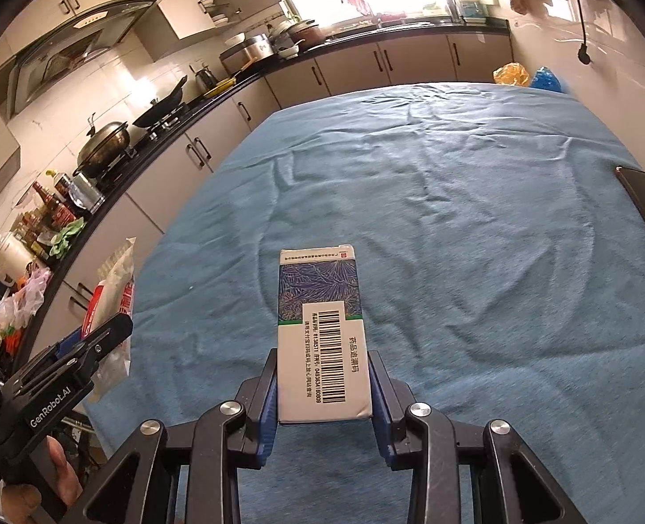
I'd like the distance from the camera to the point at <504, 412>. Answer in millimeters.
approx. 103 millimeters
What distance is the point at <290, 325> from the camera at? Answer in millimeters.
approx. 105 millimeters
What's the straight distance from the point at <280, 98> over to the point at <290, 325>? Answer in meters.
approx. 1.771 meters
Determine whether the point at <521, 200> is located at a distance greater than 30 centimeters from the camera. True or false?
false
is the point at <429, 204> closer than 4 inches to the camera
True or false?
false
